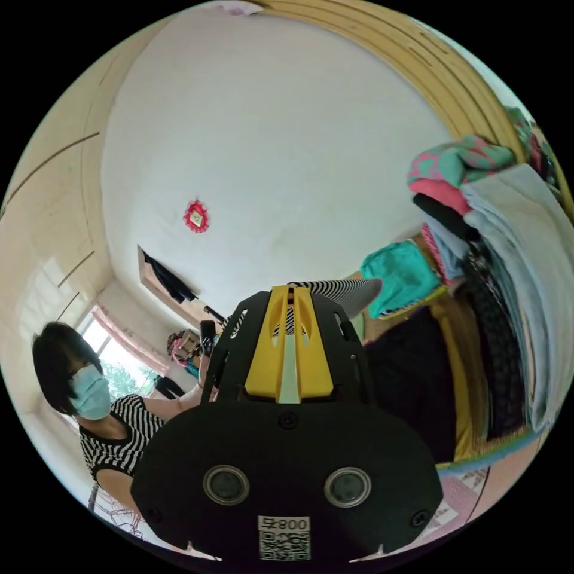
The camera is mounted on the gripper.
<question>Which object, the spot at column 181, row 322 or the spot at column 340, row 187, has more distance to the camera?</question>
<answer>the spot at column 181, row 322</answer>
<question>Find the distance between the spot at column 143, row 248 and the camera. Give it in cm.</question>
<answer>145 centimeters</answer>
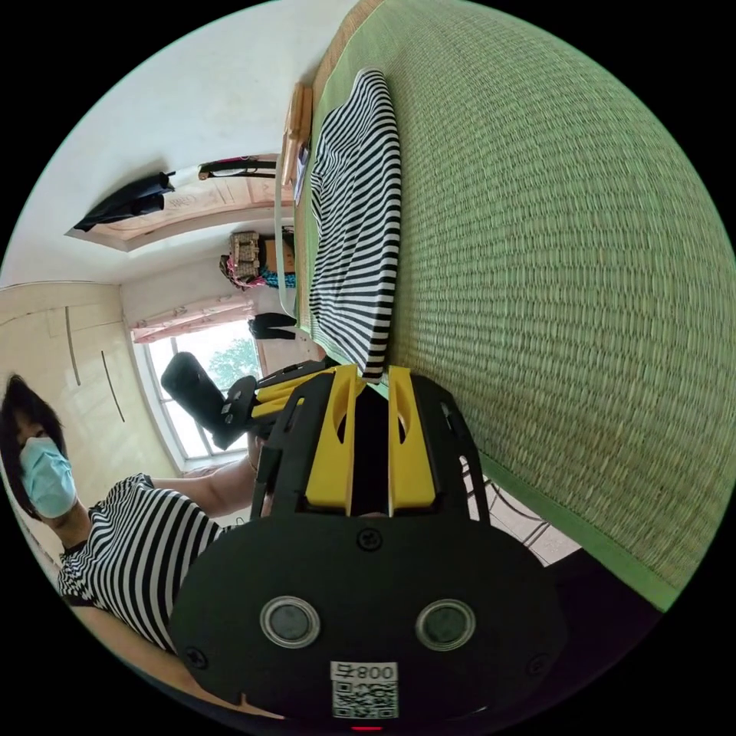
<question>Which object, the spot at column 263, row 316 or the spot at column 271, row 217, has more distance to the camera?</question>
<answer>the spot at column 263, row 316</answer>
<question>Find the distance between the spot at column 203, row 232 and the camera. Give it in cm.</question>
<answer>152 centimeters</answer>
